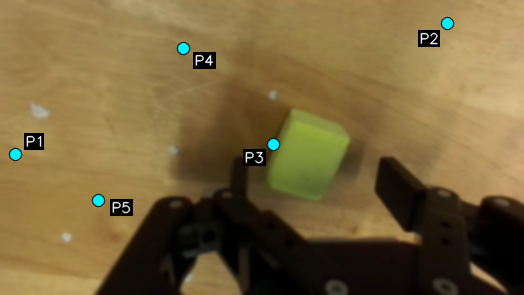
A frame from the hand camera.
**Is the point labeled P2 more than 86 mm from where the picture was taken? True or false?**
true

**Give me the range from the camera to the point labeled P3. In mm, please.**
161

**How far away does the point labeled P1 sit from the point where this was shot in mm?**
149

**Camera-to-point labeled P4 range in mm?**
139

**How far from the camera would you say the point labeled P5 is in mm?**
163

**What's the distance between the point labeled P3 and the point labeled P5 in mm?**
100

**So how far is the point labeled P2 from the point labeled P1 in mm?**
222

